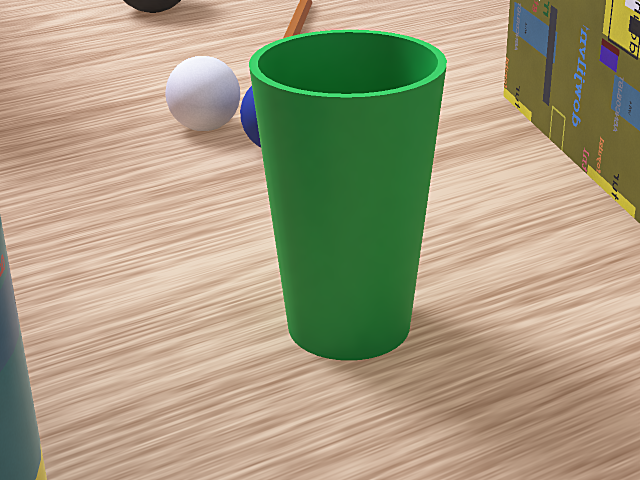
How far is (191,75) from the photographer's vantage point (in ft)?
1.877

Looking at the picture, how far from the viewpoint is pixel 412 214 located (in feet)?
1.255

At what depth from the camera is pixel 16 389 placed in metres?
0.295

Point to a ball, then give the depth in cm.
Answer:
(202,93), 57.1 cm

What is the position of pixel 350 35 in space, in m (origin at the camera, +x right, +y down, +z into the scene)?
(0.011, -0.075, 0.403)

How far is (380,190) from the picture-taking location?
0.368m

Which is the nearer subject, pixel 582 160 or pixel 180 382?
pixel 180 382

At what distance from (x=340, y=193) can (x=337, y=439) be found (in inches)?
3.22

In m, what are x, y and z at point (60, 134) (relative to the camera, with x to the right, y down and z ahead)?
(-0.140, -0.057, 0.596)

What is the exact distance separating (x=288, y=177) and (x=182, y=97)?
0.711 ft

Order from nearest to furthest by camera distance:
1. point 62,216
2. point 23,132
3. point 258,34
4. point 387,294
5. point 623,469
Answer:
point 623,469 → point 387,294 → point 62,216 → point 23,132 → point 258,34

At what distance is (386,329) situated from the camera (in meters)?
0.404

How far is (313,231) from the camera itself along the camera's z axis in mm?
378

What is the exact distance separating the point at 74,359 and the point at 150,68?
12.30 inches

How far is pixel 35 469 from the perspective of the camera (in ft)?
1.022

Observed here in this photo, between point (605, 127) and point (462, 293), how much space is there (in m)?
0.126

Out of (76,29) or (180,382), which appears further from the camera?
(76,29)

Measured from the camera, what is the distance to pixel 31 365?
408mm
